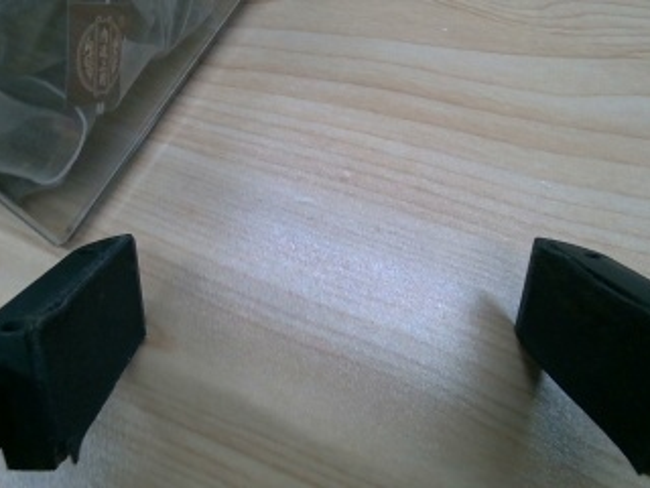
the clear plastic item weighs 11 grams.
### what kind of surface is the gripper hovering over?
it's a light wood-grain surface, like a tabletop.

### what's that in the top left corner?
it's a clear plastic container or tray with some see-through plastic and a brown label in it.

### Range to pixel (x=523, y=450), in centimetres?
~9.2 centimeters

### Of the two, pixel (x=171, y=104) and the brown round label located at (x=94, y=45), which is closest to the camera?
the brown round label located at (x=94, y=45)

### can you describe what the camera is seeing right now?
two black gripper fingers stick in from the left and right edges over a pale wooden surface. a clear plastic container with a brown label sits in the upper left, and the space between the fingers is empty apart from a soft shine on the wood.

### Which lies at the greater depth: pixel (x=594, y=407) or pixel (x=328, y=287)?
pixel (x=328, y=287)

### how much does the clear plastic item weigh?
11 grams

